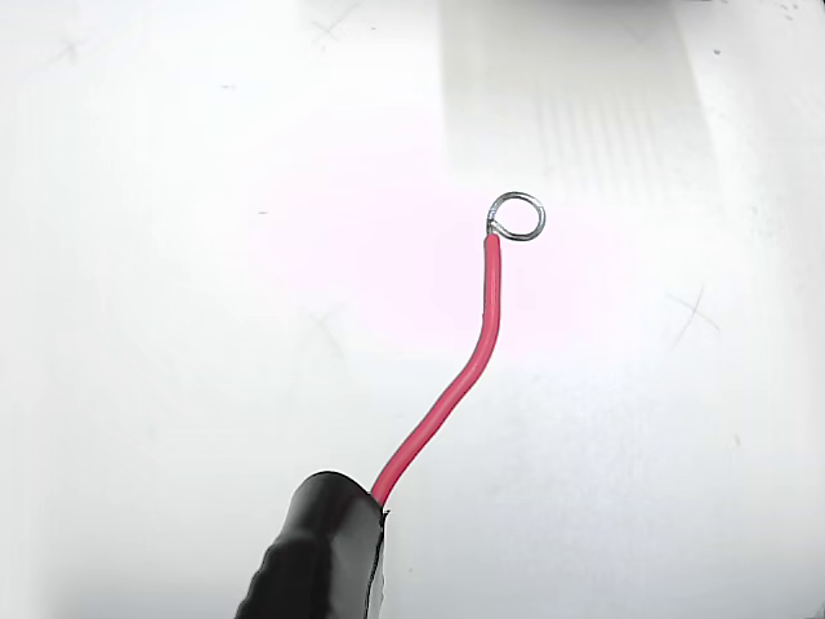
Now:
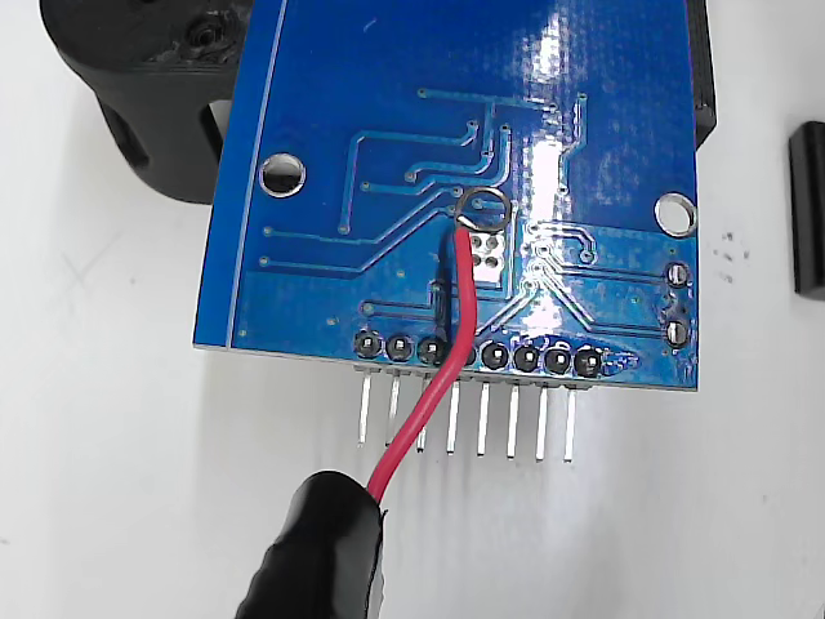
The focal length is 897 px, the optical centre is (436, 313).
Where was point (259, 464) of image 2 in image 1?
[504, 120]
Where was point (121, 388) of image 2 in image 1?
[386, 87]
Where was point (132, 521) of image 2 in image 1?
[403, 167]
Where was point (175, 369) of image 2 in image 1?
[429, 72]
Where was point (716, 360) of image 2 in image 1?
[796, 60]
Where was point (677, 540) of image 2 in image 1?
[806, 159]
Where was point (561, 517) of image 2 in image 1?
[723, 142]
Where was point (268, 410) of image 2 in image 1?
[505, 89]
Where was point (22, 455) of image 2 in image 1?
[298, 140]
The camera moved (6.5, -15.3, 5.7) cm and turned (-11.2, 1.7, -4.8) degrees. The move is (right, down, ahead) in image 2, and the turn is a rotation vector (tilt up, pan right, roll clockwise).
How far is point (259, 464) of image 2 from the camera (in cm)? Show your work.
In image 1: (504, 120)
Lens distortion: small
Without the rotation = (504, 120) rotated by (11.2, -1.7, 4.8) degrees = (505, -67)
Disparity in y = -67 − 464 = -531 px
Pixels from centre = -67 − 313 = -380 px
Depth = (focal length × move down − pixels from centre × move ahead) ÷ disparity = (897 × (-15.3) − (-380) × 5.7) ÷ (-531) = (-13724.1 − (-2166)) ÷ (-531) = -11558.1 ÷ (-531) = 21.8 cm
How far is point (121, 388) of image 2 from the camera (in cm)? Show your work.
In image 1: (386, 87)
Lens distortion: too large to triangulate
Depth ≈ 21.7 cm
